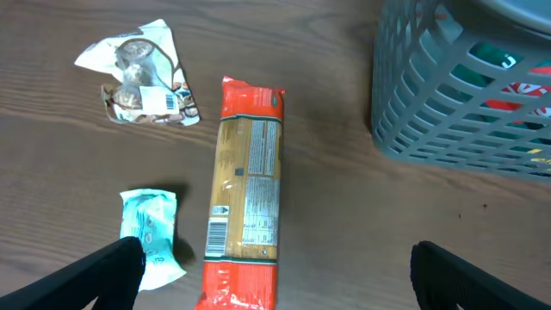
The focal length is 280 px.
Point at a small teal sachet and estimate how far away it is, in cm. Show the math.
Pixel: (153, 232)
Edges: (144, 189), (157, 288)
Span in pixels = sqrt((157 - 144)^2 + (288 - 189)^2) = 100 px
Physical span ≈ 11.5 cm
Depth = focal length * physical span / span in pixels = 280 * 11.5 / 100 = 32.2 cm
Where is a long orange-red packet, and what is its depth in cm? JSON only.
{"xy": [249, 198], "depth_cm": 33.8}
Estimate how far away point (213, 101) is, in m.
0.425
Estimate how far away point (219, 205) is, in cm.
34.0
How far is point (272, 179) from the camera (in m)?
0.351
